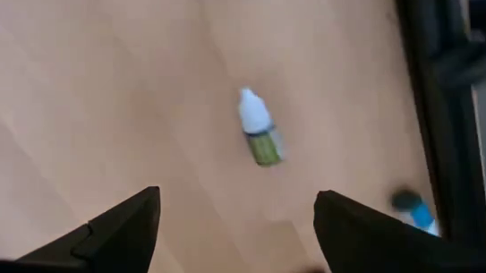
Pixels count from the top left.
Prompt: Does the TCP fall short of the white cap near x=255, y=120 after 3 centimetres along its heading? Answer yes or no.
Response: yes

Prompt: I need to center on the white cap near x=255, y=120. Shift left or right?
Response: right

